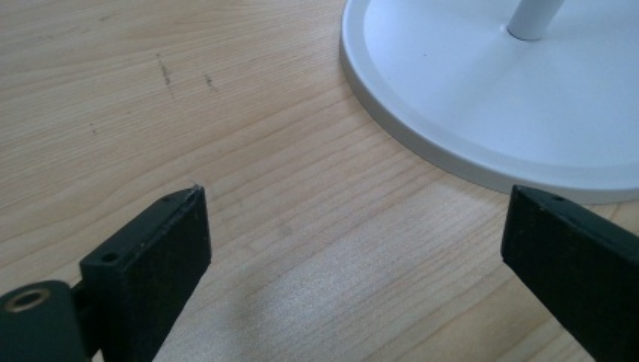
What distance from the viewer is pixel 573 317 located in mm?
70

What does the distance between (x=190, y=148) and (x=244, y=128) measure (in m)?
0.028

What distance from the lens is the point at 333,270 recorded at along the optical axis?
129 mm

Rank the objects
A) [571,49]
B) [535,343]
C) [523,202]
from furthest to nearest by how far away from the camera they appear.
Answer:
[571,49]
[535,343]
[523,202]

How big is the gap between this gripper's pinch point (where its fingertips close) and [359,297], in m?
0.039

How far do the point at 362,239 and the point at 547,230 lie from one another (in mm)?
71

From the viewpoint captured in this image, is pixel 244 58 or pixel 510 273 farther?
pixel 244 58

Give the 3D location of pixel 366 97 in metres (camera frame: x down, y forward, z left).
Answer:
(-0.043, 0.167, -0.024)

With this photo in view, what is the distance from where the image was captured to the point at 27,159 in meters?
0.158

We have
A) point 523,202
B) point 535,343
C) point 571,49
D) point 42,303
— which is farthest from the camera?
point 571,49

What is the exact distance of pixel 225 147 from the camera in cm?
16.1

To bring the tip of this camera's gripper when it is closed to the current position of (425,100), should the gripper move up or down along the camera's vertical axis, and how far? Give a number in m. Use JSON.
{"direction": "up", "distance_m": 0.047}

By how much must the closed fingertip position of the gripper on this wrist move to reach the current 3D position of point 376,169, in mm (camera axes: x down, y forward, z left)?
(-13, 40, -17)

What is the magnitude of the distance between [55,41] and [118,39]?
0.039 meters

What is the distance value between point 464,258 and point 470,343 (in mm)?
31

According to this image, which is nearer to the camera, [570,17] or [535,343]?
[535,343]

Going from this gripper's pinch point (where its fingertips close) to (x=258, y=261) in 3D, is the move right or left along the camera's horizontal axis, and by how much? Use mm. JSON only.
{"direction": "left", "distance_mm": 34}

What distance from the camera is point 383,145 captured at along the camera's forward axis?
0.160 metres

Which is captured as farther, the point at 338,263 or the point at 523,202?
the point at 338,263

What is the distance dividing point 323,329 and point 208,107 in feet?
0.407

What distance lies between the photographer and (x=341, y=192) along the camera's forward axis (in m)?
0.147

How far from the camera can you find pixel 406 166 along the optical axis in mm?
154

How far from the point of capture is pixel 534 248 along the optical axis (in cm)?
8.1

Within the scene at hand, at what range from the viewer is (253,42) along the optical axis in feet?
0.659

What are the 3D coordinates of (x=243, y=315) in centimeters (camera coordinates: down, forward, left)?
(5.0, 12.1, 2.8)

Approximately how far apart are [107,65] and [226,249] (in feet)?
0.466

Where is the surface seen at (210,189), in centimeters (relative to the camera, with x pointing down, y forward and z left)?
(0.4, 14.9, 5.0)
